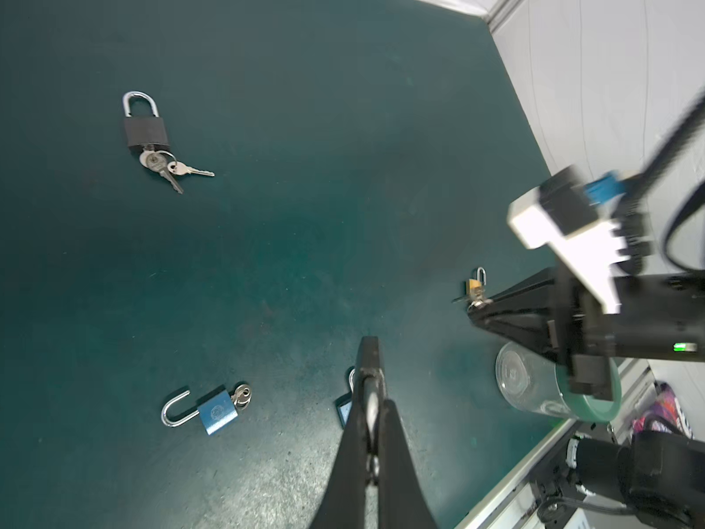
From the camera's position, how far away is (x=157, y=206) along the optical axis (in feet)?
0.92

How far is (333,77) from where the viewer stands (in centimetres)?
40.6

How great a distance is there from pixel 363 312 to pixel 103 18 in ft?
1.27

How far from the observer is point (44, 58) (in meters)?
0.27

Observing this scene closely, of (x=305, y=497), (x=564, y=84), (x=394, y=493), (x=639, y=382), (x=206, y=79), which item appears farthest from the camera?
(x=564, y=84)

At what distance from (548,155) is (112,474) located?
0.82 metres

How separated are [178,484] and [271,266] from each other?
7.06 inches

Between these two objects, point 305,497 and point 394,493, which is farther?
point 305,497

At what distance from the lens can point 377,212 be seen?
0.38m

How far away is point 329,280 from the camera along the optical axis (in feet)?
1.10

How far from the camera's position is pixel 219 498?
0.25m

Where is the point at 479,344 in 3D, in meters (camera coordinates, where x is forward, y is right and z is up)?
(0.400, 0.173, -0.101)

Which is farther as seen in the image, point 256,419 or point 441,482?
point 441,482

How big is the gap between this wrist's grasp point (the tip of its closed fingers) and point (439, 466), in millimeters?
305

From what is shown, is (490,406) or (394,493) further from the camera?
(490,406)

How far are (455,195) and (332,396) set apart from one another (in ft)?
1.06

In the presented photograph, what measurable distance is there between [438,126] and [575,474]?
50.7 centimetres

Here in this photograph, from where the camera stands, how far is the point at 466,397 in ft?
1.22

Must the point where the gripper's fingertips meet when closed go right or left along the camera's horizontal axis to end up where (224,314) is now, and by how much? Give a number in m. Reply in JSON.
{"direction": "left", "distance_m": 0.121}

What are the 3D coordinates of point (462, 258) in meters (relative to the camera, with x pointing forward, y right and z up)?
(0.426, 0.161, 0.010)

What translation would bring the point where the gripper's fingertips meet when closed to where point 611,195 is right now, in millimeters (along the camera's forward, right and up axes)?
(77, 155, 87)

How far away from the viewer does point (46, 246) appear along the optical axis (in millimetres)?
243

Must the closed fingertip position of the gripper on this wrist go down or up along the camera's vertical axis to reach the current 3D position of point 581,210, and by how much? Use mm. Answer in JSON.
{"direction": "up", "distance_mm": 79}

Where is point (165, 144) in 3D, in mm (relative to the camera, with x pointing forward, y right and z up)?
(288, -177, 107)

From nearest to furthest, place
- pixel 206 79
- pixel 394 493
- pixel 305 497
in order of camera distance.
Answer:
1. pixel 394 493
2. pixel 305 497
3. pixel 206 79

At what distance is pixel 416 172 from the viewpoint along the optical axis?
1.410 feet

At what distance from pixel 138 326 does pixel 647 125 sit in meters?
0.78
